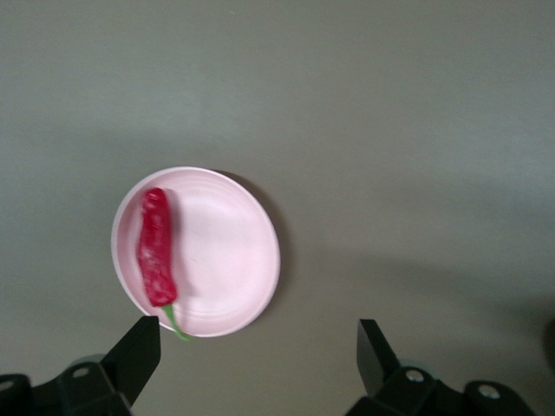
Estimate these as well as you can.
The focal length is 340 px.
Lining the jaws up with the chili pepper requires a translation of 12.8 centimetres left and 0.2 centimetres up.
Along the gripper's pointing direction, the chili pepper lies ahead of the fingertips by 20.9 centimetres.
